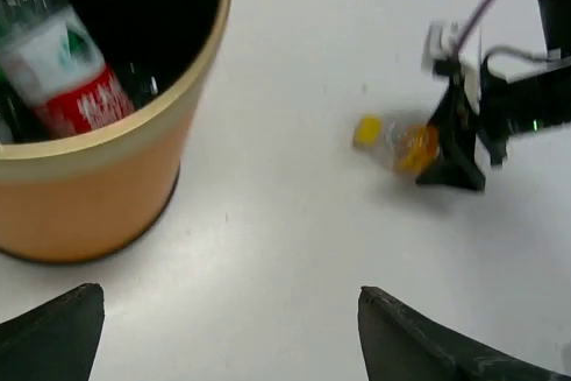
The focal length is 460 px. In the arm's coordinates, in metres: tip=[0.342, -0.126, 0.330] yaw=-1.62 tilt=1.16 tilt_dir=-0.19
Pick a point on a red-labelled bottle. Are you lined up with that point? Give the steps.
Red-labelled bottle: at (56, 71)
Going straight down, the gripper lands at: (145, 339)
Error right in the picture ≈ -0.081 m
Error up in the picture ≈ 0.157 m
Picture right, in the arm's axes = (cos(yaw), sin(yaw)) = (cos(-1.62), sin(-1.62)) = (-0.049, -0.999)
Picture up, in the arm's axes = (-sin(yaw), cos(yaw)) = (0.999, -0.049)
Move = error right × picture right + error up × picture up = -0.081 × (-0.049, -0.999) + 0.157 × (0.999, -0.049) = (0.161, 0.073) m
Target = tip + move = (0.342, -0.126) + (0.161, 0.073) = (0.503, -0.053) m
Distance to move = √(0.161² + 0.073²) = 0.177 m
Lined up (within 0.02 m)? 0.177 ≥ 0.02, so no
